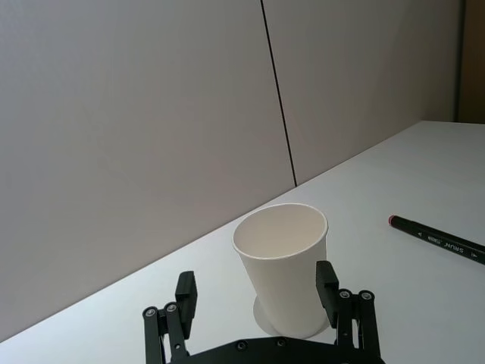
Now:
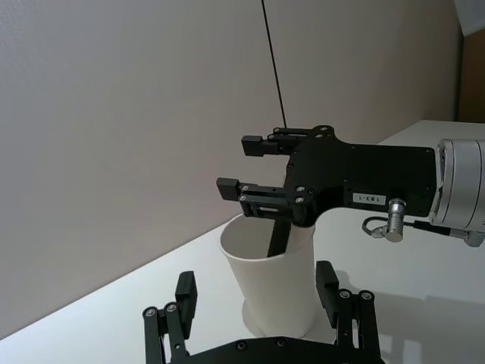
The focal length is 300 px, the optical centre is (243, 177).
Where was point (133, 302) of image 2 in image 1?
[138, 302]
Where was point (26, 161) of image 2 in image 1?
[28, 159]
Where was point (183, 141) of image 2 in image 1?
[186, 139]
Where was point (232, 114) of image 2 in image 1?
[236, 113]
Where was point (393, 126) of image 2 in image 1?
[394, 125]
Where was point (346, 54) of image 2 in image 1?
[349, 53]
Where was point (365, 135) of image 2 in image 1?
[367, 134]
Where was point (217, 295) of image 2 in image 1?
[223, 294]
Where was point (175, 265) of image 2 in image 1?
[179, 265]
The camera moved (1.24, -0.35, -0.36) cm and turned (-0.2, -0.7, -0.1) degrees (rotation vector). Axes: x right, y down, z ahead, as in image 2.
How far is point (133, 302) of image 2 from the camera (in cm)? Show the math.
In image 1: (138, 302)
Lens distortion: small
Corrected for the turn = (138, 302) rotated by (0.2, 0.7, 0.1) degrees = (142, 300)
Shift in x = 142 - 133 = 9 px, too small to triangulate
Estimated depth ~ 38.7 cm
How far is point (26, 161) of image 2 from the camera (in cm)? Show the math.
In image 1: (28, 159)
Lens distortion: small
Corrected for the turn = (28, 159) rotated by (0.2, 0.7, 0.1) degrees = (33, 158)
Shift in x = 33 - 26 = 7 px, too small to triangulate
Estimated depth ~ 35.2 cm
